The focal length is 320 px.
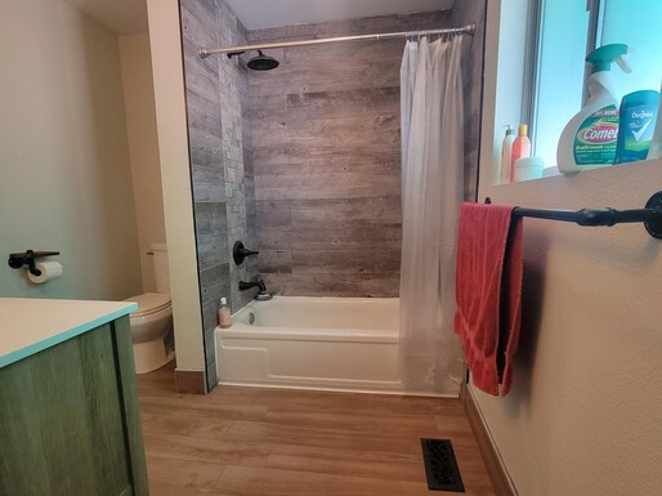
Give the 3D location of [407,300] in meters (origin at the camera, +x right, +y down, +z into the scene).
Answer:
(0.44, 0.31, 1.83)

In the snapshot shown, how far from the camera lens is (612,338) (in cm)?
64

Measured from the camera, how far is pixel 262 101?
2.52m

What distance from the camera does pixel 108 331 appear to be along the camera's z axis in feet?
2.69

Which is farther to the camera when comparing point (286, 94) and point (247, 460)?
point (286, 94)

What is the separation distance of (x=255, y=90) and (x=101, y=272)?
1.78m

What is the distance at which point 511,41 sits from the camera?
1.32m

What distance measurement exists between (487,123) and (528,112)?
0.16 meters

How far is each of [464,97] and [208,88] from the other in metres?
1.50

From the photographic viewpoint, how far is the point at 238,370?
199cm

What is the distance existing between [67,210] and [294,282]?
63.4 inches

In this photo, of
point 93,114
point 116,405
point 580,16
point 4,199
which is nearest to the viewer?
point 116,405

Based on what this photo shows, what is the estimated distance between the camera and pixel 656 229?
522 mm

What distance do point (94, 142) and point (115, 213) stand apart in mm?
510

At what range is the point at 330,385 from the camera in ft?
6.31

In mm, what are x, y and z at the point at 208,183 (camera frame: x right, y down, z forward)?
(-733, -379, 1919)

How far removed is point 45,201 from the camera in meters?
1.96

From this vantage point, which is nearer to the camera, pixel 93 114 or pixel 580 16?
pixel 580 16

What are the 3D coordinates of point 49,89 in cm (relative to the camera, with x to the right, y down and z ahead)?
(-173, -97, 200)

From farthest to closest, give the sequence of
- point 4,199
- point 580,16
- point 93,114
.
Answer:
1. point 93,114
2. point 4,199
3. point 580,16

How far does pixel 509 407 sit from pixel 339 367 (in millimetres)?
975

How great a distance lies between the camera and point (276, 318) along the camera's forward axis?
2.51 meters

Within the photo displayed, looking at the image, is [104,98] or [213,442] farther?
[104,98]
